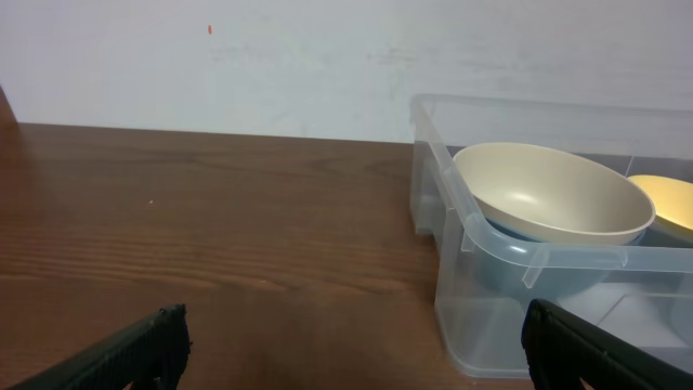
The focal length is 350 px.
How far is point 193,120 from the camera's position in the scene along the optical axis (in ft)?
1.920

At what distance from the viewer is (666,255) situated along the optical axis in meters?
0.177

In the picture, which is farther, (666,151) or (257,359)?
(666,151)

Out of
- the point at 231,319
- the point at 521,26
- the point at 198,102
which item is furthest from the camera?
the point at 198,102

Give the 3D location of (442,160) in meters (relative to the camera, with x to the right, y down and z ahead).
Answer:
(0.070, -0.026, 0.264)

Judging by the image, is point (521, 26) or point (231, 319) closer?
point (231, 319)

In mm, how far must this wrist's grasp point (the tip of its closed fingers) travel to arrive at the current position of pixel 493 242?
116

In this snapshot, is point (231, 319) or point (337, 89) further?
point (337, 89)

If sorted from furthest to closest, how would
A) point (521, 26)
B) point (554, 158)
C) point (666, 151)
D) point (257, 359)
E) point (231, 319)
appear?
point (521, 26) → point (666, 151) → point (554, 158) → point (231, 319) → point (257, 359)

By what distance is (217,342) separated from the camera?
26.7 cm

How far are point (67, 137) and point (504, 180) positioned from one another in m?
0.639

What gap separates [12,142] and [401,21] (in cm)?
60.4

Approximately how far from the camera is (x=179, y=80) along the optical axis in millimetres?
550

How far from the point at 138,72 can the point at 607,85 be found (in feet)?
2.448

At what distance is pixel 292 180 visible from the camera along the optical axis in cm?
48.2

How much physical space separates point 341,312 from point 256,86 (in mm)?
400

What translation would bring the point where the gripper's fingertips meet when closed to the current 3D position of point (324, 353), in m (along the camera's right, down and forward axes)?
(-0.018, 0.085, 0.170)

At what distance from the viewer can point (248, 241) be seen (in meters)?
0.370

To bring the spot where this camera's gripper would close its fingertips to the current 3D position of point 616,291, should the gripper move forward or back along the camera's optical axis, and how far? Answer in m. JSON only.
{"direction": "forward", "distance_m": 0.098}

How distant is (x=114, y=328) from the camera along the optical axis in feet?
0.888

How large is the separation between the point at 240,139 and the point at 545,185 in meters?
0.451

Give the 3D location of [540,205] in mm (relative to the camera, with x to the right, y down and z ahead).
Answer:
(205, 10, 375)

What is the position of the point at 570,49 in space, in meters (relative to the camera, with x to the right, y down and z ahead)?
(0.337, -0.223, 0.530)

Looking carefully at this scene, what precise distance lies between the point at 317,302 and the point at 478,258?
15.5cm

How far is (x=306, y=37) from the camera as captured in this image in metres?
0.518

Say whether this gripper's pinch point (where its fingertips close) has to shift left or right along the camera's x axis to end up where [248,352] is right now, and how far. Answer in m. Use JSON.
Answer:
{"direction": "left", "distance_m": 0.074}

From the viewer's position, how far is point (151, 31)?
1.681 feet
